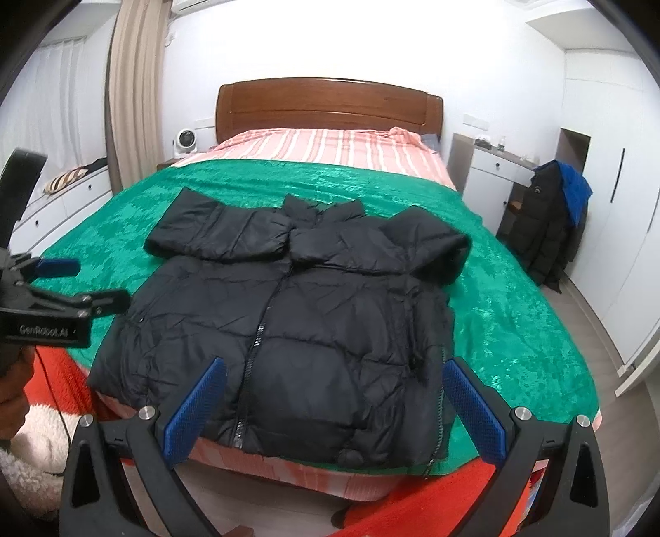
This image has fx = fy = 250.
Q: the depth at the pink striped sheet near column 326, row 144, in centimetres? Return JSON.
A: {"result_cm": 148.5}
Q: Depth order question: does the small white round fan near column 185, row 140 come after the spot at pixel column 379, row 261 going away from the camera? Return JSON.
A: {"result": true}
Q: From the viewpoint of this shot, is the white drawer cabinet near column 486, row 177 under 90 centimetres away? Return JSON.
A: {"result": false}
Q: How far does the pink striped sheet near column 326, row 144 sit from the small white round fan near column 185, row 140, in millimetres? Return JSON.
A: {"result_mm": 1348}
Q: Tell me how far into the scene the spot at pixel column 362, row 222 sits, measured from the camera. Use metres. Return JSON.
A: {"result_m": 0.579}
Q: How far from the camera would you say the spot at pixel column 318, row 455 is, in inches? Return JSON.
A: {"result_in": 8.4}
